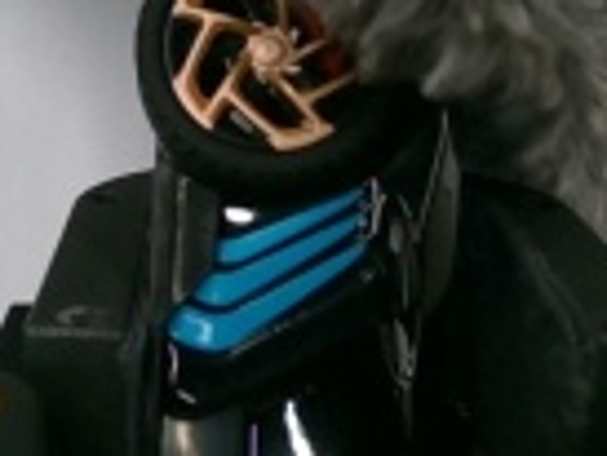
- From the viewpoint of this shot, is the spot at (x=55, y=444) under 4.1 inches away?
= Yes
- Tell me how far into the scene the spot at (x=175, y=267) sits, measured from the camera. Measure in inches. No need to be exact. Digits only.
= 3
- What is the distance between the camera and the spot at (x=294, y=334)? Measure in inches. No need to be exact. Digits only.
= 3
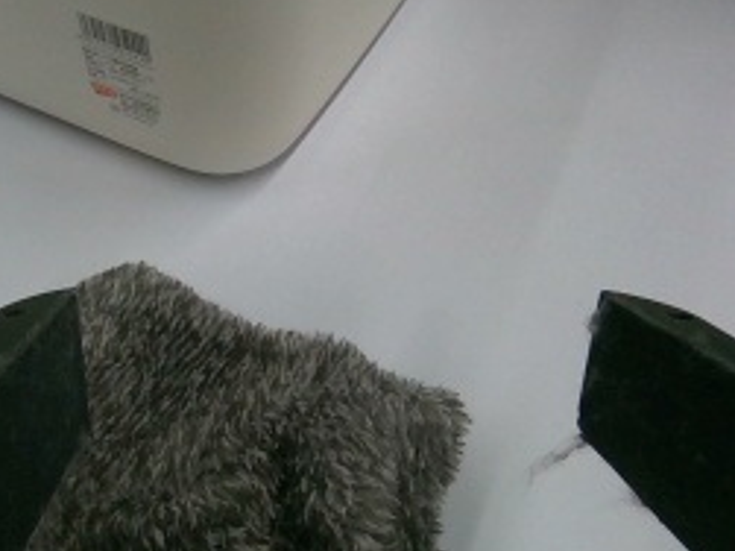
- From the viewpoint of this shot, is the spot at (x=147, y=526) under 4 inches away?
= No
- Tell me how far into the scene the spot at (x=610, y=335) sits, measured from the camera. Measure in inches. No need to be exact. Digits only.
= 4
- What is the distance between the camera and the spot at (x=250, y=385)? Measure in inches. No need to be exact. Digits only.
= 7
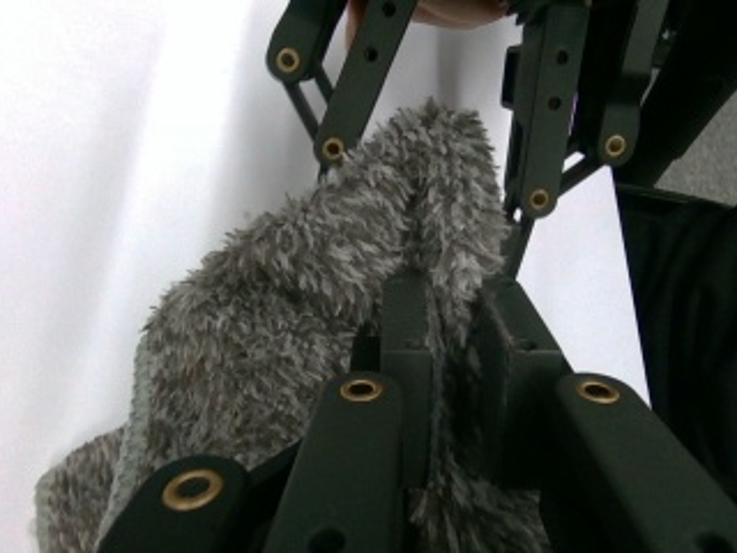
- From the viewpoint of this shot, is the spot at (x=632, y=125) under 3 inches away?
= No
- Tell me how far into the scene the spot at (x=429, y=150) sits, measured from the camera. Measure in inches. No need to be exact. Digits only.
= 4
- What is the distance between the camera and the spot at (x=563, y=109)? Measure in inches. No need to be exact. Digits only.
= 5
